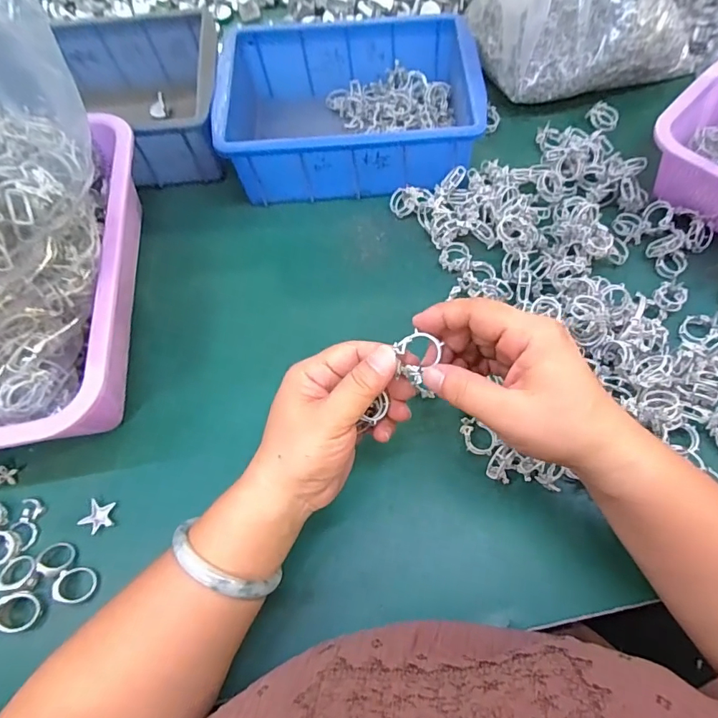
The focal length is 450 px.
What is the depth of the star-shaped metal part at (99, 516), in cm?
33.5
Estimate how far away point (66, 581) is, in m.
0.312
